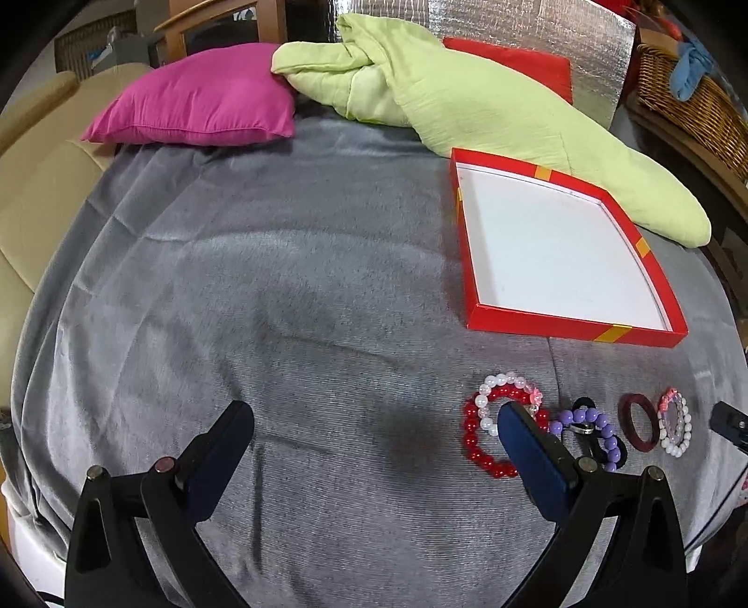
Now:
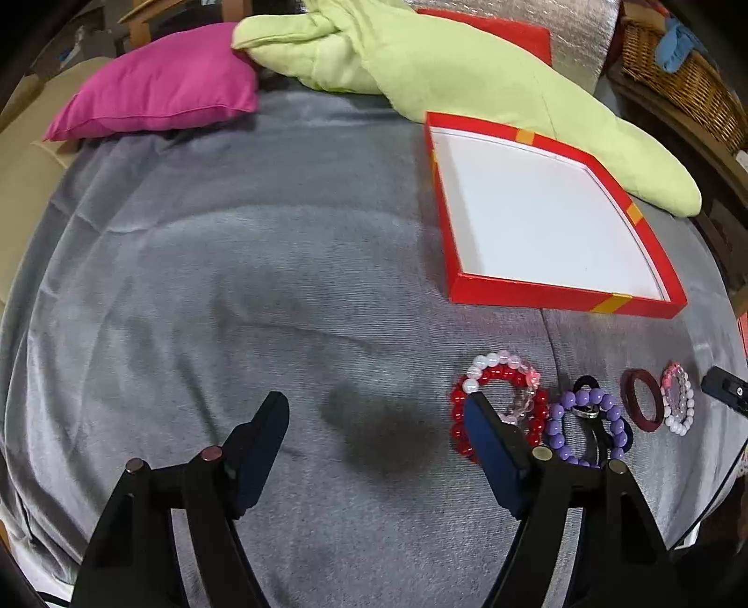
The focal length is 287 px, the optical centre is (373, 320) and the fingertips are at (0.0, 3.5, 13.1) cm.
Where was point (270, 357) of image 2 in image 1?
[308, 367]
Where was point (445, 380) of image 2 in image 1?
[459, 395]
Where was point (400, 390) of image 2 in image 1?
[421, 402]
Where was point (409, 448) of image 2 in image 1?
[425, 453]
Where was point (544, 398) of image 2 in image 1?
[545, 415]
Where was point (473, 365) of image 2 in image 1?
[484, 383]
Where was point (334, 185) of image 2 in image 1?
[365, 216]
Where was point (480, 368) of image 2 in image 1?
[490, 386]
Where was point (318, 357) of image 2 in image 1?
[350, 370]
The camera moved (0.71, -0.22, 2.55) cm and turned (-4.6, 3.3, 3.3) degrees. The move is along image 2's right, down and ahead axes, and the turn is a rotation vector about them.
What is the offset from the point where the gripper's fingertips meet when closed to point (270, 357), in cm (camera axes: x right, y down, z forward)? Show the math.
In image 1: (308, 367)
Lens distortion: too large to triangulate
Depth by eye ≈ 15.7 cm
Right of the camera ≈ -5.9 cm
Down from the camera ≈ 2.1 cm
From the fingertips = (right, down, depth) - fingertips = (-5.9, 2.1, 15.7) - (0.0, 3.5, 13.1) = (-5.9, -1.4, 2.6) cm
Between the fingers? no
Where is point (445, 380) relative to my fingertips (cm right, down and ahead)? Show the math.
In image 1: (459, 395)
Lens distortion: too large to triangulate
Depth by eye ≈ 15.5 cm
Right of the camera = (x - centre x) · depth / focal length = (445 - 373) · 15.5 / 287 = 3.9 cm
Down from the camera = (y - centre y) · depth / focal length = (380 - 320) · 15.5 / 287 = 3.2 cm
From the fingertips = (right, down, depth) - fingertips = (3.9, 3.2, 15.5) - (0.0, 3.5, 13.1) = (3.9, -0.3, 2.4) cm
Between the fingers? no
